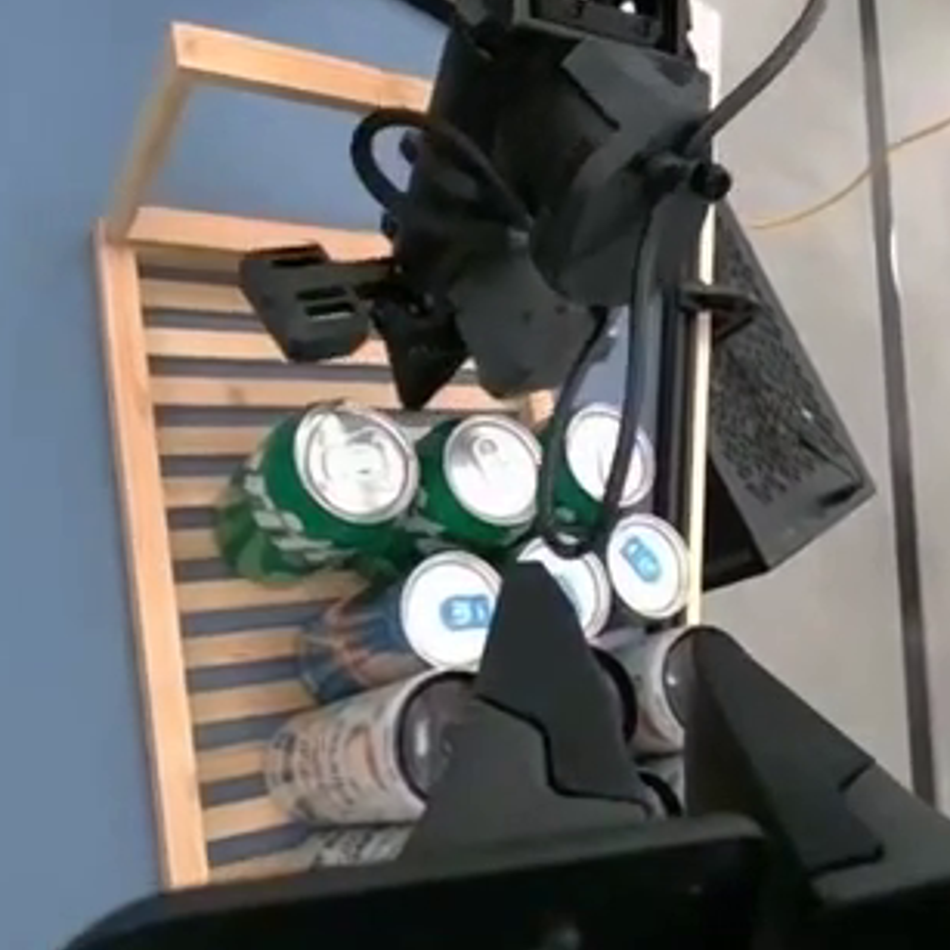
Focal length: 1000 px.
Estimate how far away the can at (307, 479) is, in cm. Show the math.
Real span ≈ 6.4 cm
Edge pixels: (286, 423), (339, 561)
Span in the image = √((339 - 286)² + (561 - 423)²) = 148 px
Depth = focal length × real span / span in the image = 1000 × 6.4 / 148 = 43.2 cm
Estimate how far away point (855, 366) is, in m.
2.311
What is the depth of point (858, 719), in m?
2.018
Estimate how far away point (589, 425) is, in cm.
51.0
